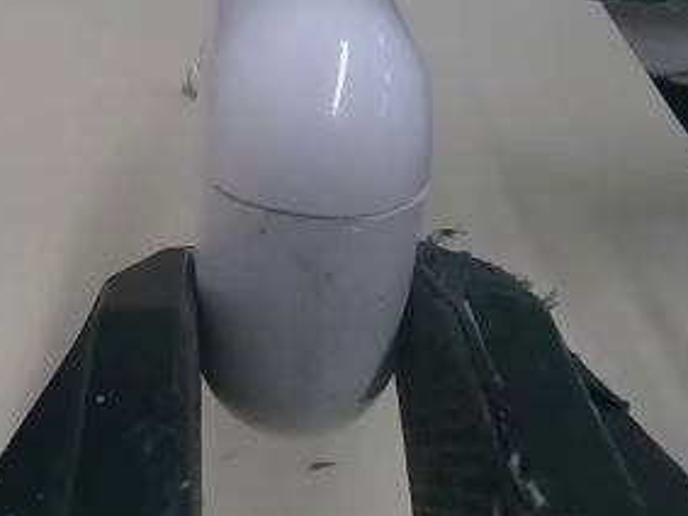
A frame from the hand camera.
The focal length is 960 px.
> Who's closer to the camera, point column 672, row 210 or point column 183, row 317?
Point column 183, row 317
> I'm wondering how far point column 137, row 373 is from point column 234, row 212.
Roughly 0.6 inches
> the depth at point column 387, row 234?
Roughly 3.1 inches
